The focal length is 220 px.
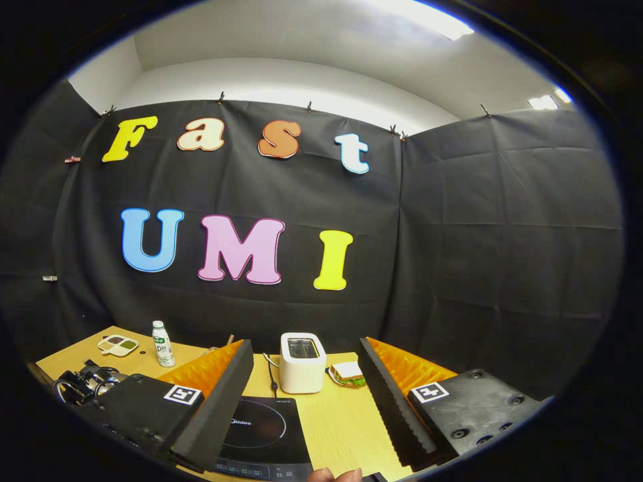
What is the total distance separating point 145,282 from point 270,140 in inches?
39.58

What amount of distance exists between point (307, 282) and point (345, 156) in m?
0.78

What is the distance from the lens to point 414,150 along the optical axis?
1188 mm

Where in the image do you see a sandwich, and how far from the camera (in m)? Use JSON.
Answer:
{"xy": [347, 373], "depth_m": 0.570}

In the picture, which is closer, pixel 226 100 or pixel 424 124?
pixel 226 100

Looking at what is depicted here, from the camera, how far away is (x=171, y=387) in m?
0.06

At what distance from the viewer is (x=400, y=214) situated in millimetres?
1188

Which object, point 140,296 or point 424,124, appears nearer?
point 140,296

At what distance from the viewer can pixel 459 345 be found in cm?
70.5

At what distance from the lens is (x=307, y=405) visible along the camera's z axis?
0.44 meters

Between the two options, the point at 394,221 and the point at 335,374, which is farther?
the point at 394,221

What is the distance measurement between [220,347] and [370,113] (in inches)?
78.83

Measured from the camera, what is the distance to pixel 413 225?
109.9cm

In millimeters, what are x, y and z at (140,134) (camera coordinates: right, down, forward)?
(-917, -641, 680)

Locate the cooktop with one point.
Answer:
[258, 429]

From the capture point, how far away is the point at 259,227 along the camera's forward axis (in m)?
0.92

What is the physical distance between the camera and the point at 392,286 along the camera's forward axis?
1114mm

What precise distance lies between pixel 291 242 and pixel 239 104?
0.95 metres

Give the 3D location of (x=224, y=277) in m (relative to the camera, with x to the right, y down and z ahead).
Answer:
(-0.423, 0.182, 0.867)

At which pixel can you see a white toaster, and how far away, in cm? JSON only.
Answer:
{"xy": [302, 361], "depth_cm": 49.3}
